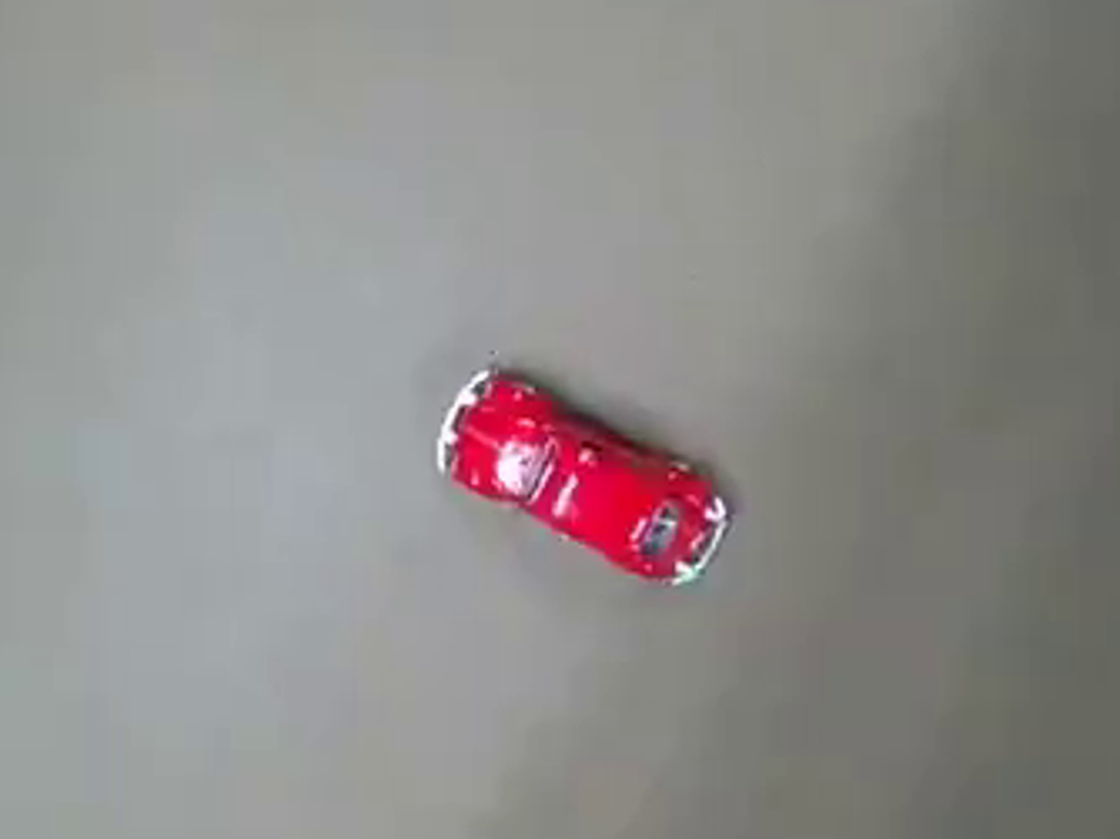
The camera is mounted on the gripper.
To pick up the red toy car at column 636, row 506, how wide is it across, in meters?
0.043
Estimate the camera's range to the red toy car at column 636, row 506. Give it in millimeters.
498
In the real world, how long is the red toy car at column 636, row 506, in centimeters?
11.9
